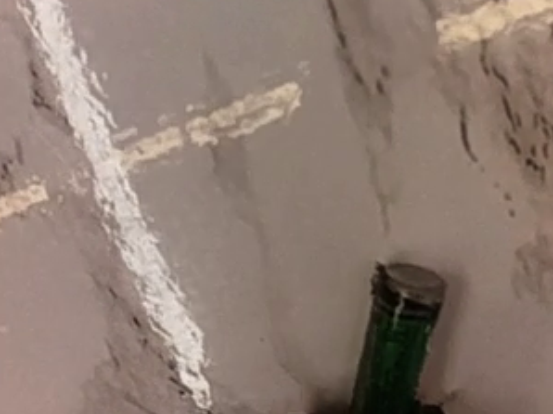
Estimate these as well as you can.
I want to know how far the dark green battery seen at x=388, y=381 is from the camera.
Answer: Approximately 9.3 centimetres.
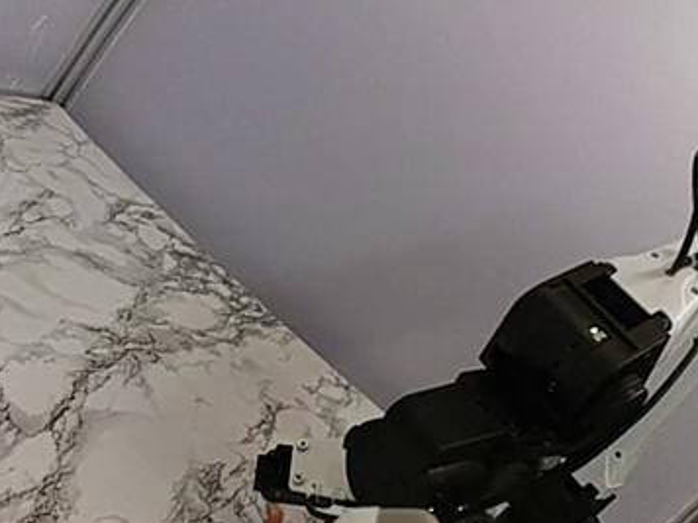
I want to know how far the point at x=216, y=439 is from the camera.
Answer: Approximately 50.6 centimetres.
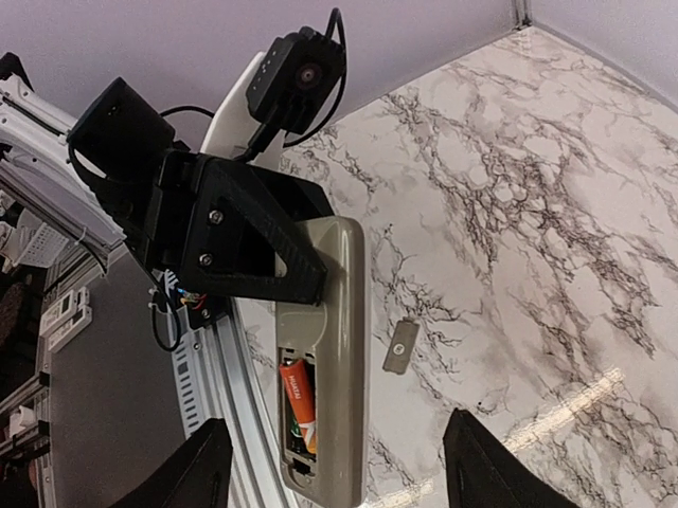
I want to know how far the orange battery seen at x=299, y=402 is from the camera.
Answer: Approximately 14.0 centimetres.
